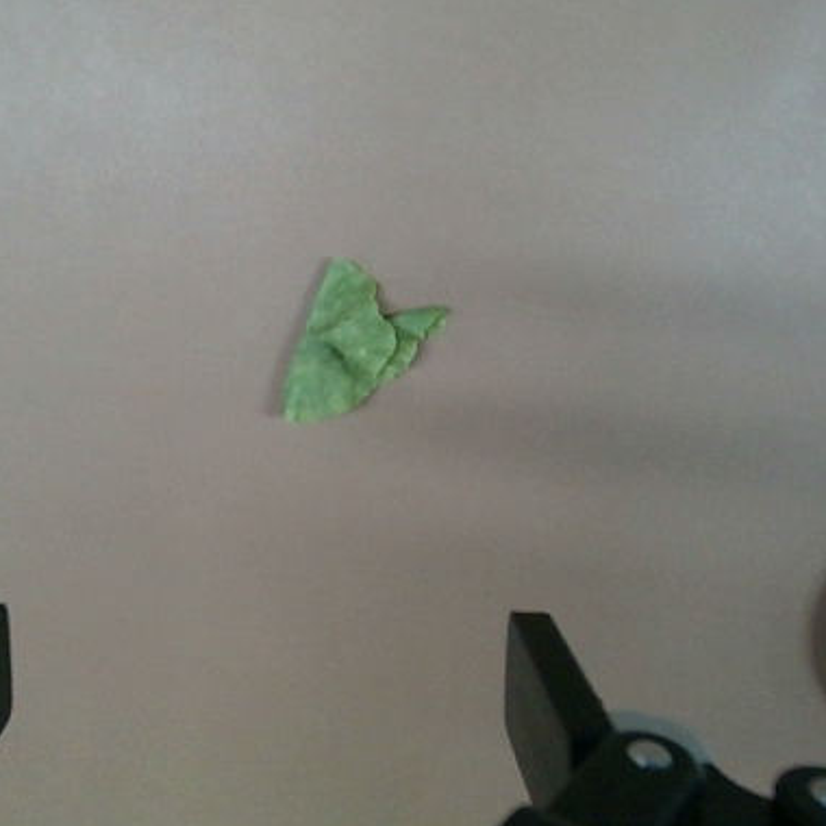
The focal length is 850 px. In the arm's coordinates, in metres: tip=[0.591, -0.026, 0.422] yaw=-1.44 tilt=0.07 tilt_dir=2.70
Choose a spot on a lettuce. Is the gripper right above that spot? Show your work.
Lettuce: pixel (351, 344)
Going straight down, the gripper lands at: (320, 340)
Offset right in the image ≈ 0.020 m
Offset up in the image ≈ -0.003 m
Image right, in the arm's axes = (cos(yaw), sin(yaw)) = (cos(-1.44), sin(-1.44)) = (0.130, -0.991)
Image up, in the arm's axes = (-sin(yaw), cos(yaw)) = (0.991, 0.130)
Move = offset right * image right + offset up * image up = 0.020 * (0.130, -0.991) + (-0.003) * (0.991, 0.130) = (0.000, -0.020) m
New position = tip + move = (0.591, -0.026) + (0.000, -0.020) = (0.591, -0.046) m
Length of the move = sqrt(0.000^2 + (-0.020)^2) = 0.02000 m
Lined up (within 0.02 m)? 0.02000 >= 0.02, so no
